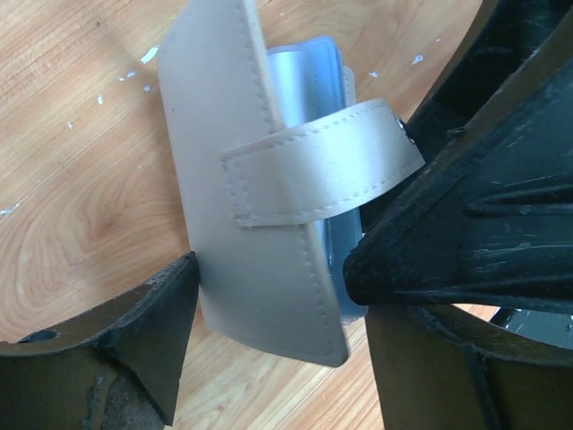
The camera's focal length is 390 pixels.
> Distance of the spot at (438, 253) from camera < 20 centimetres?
Yes
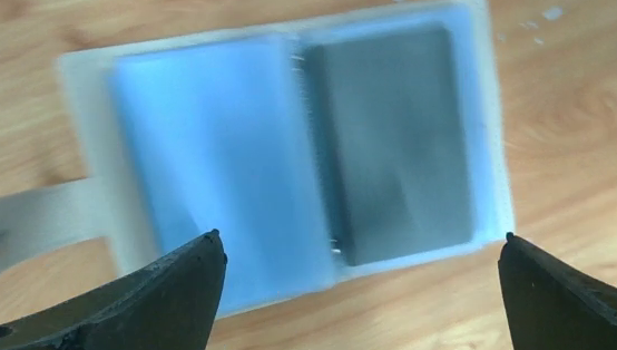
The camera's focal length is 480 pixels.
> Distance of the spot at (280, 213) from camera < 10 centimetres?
No
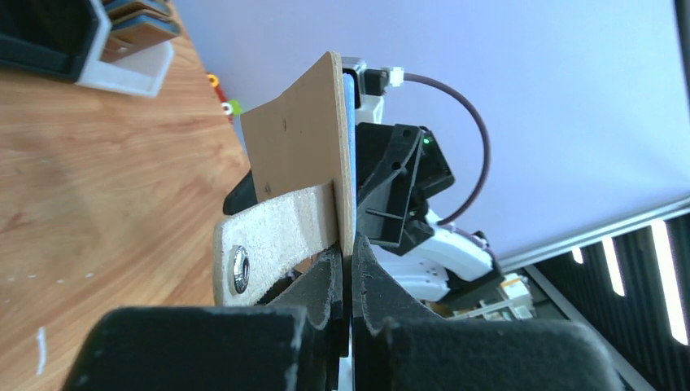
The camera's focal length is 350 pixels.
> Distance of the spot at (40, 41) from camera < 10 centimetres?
No
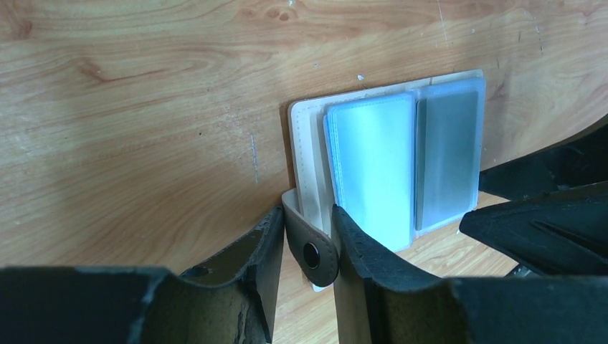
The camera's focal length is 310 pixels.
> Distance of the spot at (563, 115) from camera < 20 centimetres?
No
